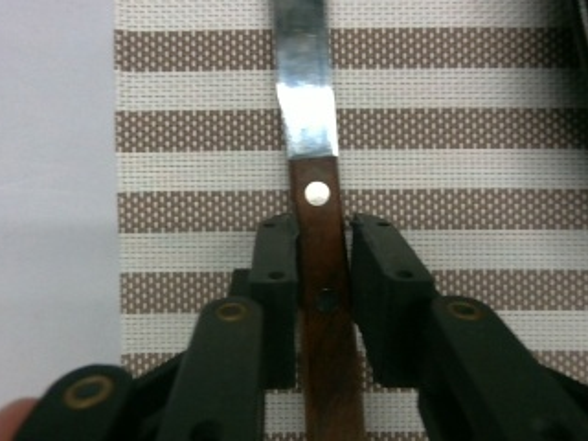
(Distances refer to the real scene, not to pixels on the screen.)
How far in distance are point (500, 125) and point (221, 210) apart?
0.272ft

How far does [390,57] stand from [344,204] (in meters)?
0.04

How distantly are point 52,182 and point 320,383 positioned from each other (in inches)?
3.62

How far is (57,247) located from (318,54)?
0.09 metres

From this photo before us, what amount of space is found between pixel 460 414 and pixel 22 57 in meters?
0.14

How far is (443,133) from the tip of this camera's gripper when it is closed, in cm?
4.7

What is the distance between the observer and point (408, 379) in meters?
0.07

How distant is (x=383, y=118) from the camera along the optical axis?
0.11 m

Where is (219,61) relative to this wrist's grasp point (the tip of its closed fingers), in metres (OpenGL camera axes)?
(-0.030, 0.053, 0.000)

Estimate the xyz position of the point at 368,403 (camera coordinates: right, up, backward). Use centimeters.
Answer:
(2.1, -5.1, -11.1)

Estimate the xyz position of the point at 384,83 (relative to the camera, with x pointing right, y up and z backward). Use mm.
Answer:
(26, 39, -114)

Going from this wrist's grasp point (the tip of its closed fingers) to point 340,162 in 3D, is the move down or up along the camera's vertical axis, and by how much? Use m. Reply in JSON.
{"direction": "up", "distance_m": 0.024}

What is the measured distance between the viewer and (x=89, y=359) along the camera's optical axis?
0.11 metres

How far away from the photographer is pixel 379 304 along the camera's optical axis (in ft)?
0.24

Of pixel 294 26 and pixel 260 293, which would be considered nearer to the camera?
pixel 260 293

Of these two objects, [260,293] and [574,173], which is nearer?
[260,293]

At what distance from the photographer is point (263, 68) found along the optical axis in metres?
0.11

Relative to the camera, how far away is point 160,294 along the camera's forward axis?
0.11 m

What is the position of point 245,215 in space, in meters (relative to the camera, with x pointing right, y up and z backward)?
(-0.014, 0.001, -0.113)

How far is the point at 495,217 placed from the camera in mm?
113

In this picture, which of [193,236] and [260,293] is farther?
[193,236]

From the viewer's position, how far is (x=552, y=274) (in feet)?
0.37

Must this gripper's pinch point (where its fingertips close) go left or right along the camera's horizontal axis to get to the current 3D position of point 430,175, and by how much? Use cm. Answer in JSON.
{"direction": "right", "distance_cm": 3.0}

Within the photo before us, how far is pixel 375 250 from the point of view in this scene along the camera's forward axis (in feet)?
0.26

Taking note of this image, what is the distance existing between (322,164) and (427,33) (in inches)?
2.12
